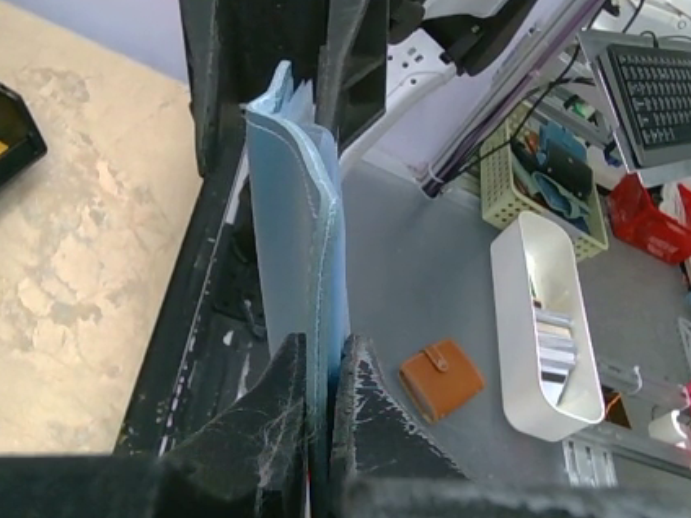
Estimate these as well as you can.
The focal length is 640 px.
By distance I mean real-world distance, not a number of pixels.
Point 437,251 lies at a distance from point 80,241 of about 49.5cm.
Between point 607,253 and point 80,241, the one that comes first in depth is point 80,241.
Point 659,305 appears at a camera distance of 290.5cm.
